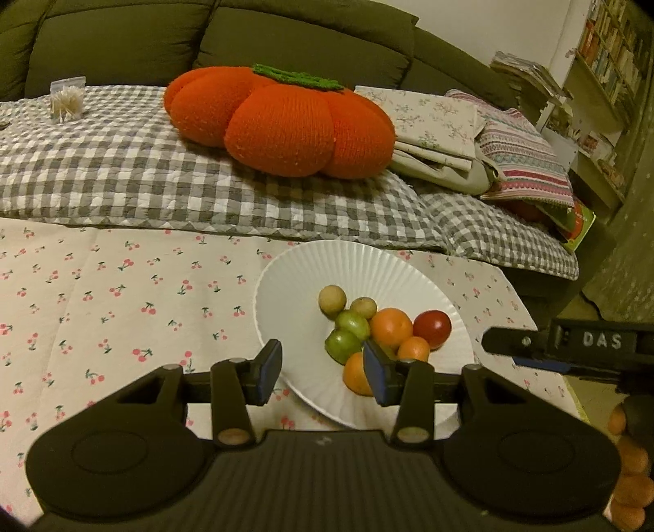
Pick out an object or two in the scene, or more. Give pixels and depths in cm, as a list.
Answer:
- red tomato (432, 327): 26.6 cm
- white ribbed plate (294, 286): 27.9 cm

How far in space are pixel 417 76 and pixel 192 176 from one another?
0.793m

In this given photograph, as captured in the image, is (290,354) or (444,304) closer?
(290,354)

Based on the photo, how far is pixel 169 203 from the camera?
306 millimetres

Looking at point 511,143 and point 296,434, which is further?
point 511,143

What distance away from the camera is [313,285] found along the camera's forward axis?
296 millimetres

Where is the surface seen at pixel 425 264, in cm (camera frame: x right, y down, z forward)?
(14.2, -1.5, 40.4)

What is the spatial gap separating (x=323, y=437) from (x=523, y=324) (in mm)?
446

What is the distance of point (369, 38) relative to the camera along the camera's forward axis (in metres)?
0.664

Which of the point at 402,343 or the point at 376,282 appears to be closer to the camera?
the point at 402,343

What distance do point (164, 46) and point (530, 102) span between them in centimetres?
131.9

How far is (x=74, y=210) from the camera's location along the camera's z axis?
259mm

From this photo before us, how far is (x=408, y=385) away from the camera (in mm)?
85

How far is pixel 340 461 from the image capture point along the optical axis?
0.053 meters

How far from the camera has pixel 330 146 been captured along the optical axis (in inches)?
13.38

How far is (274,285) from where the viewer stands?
0.262 m

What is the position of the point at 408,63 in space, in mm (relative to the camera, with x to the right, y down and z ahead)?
(259, -636, 727)

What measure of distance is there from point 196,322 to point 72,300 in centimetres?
12.9
